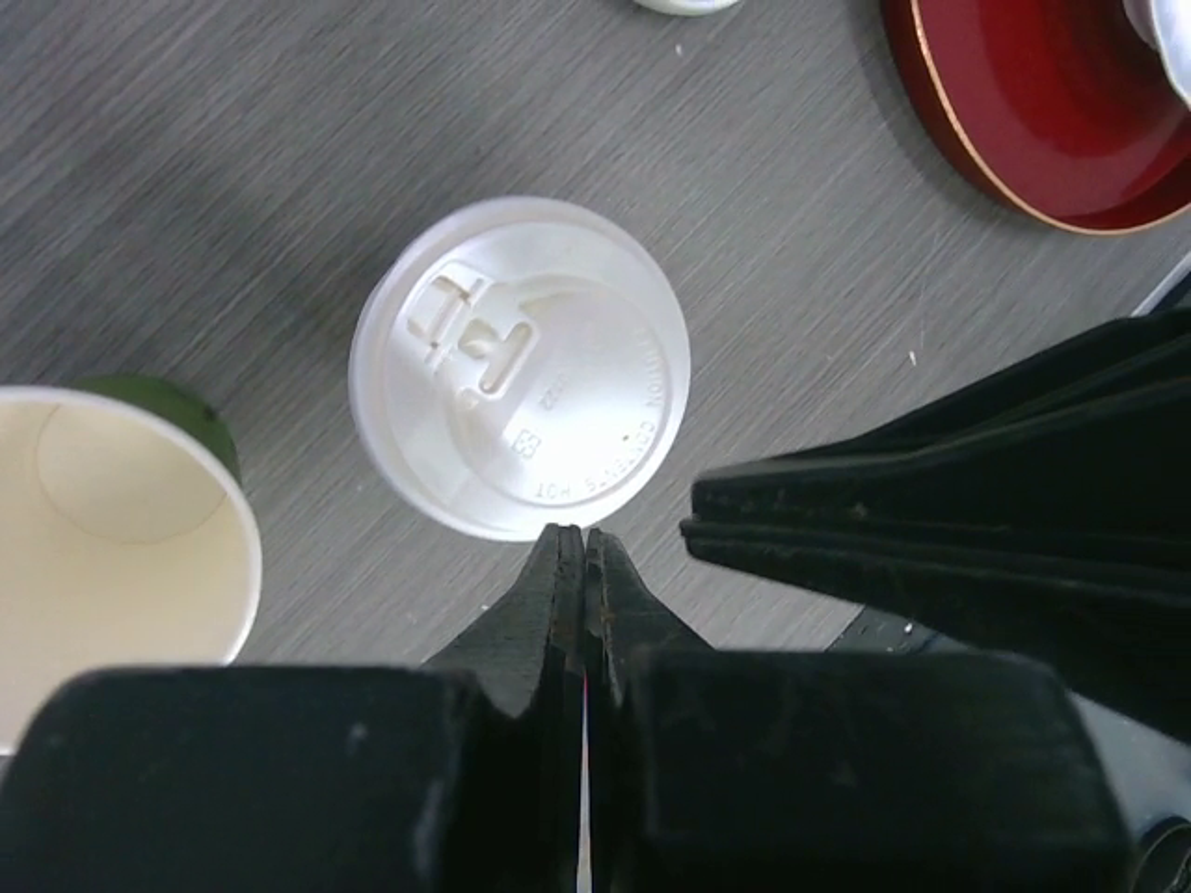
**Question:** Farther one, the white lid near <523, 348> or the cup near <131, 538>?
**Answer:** The cup.

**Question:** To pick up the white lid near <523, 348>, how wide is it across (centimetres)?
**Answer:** 8.3 centimetres.

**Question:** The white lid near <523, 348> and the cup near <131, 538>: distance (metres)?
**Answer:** 0.182 metres.

